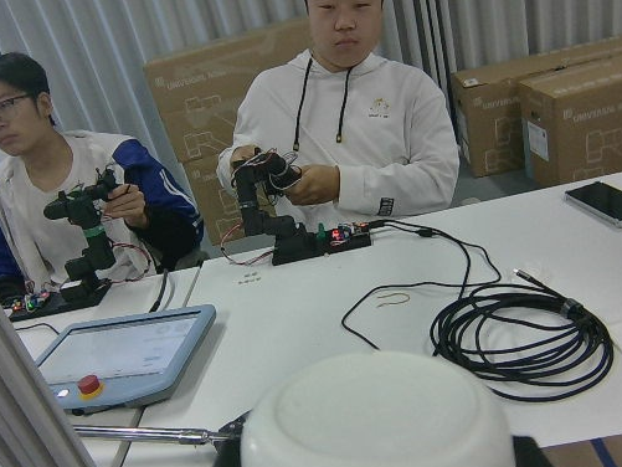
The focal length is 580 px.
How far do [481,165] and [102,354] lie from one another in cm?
251.7

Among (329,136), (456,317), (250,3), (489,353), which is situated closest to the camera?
(489,353)

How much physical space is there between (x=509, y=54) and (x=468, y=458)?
3409 mm

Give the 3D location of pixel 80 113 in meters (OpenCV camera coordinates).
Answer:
(-1.302, -0.675, 3.344)

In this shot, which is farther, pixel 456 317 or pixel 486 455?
pixel 456 317

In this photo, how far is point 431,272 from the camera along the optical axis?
969mm

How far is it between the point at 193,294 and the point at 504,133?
2303mm

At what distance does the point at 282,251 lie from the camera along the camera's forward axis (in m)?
1.137

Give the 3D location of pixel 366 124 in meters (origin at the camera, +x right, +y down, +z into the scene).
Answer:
(0.132, -0.256, 1.368)

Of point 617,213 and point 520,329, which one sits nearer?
point 520,329

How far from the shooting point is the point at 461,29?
313.1cm

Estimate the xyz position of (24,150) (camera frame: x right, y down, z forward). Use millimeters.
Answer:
(-685, -197, 1416)

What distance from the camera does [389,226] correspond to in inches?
45.44

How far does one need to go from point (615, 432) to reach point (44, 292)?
1089 millimetres

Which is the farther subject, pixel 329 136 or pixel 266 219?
pixel 329 136

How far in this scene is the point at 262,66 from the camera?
2.797 metres

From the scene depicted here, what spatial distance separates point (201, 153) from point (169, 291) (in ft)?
6.200

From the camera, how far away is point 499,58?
3.188 m

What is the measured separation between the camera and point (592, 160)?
8.333 ft

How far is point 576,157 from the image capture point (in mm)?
2528

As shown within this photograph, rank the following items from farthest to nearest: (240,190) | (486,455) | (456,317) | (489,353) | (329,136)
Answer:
(329,136) > (240,190) > (456,317) > (489,353) > (486,455)

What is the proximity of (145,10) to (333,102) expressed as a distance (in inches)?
83.97

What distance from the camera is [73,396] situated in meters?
0.843
